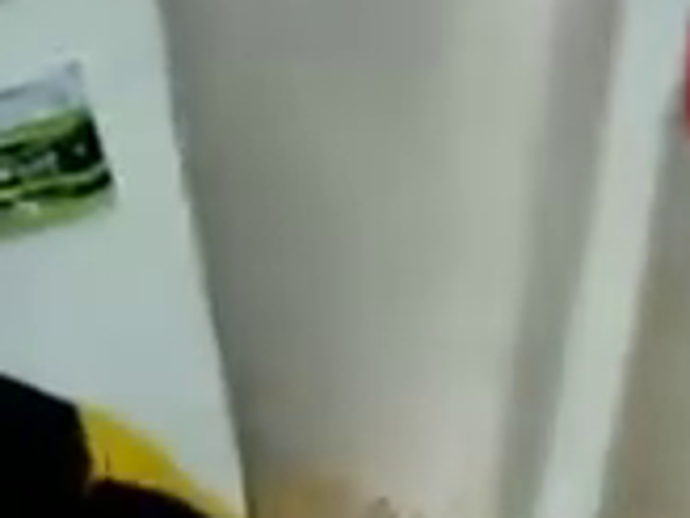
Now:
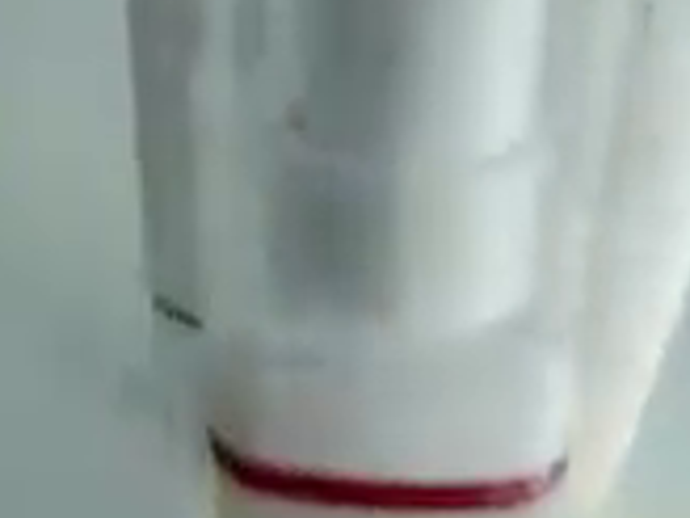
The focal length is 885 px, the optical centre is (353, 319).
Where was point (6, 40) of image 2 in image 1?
hidden
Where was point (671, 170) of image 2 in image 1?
out of view
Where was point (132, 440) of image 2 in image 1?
out of view
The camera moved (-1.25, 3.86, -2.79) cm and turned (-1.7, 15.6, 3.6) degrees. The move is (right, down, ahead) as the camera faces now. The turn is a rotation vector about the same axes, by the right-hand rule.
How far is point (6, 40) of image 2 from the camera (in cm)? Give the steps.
Same point in image 1: hidden, so can't triangulate
Depth by eye ≈ 34.5 cm
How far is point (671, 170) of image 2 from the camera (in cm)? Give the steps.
Same point in image 1: out of view, so can't triangulate
Depth by eye ≈ 10.8 cm
